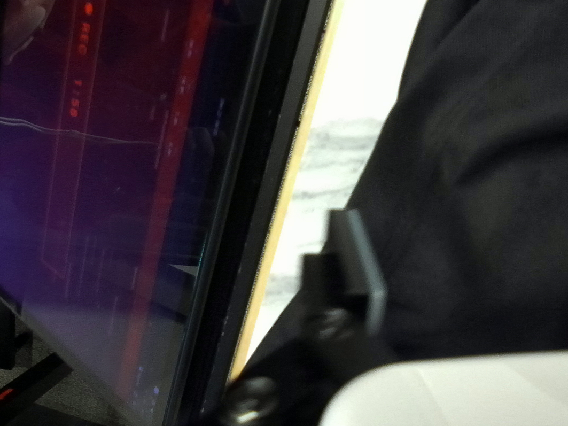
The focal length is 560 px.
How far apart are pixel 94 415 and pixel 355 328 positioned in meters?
1.47

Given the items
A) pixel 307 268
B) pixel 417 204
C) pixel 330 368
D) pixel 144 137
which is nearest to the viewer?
pixel 330 368

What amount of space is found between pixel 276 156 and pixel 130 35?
9.6 cm

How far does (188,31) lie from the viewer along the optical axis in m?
0.25

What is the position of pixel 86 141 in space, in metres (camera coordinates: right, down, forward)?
(-0.107, -0.039, 0.300)

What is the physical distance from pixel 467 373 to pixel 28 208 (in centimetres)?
32.5

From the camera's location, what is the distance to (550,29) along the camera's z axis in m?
0.22

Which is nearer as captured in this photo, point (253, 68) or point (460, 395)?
point (460, 395)

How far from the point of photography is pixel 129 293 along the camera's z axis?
0.29 m

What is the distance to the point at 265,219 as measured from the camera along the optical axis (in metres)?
0.26

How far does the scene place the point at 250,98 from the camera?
0.24 m

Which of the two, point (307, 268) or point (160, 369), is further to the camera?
point (160, 369)

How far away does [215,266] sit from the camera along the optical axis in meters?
0.27

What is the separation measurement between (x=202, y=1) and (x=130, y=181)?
9.4 centimetres

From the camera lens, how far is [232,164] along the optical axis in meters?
0.25

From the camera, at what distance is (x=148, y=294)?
0.28 m

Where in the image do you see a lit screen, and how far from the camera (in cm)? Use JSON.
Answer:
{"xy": [91, 186], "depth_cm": 30.2}

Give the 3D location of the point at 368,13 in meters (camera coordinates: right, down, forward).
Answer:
(0.034, -0.080, 0.233)
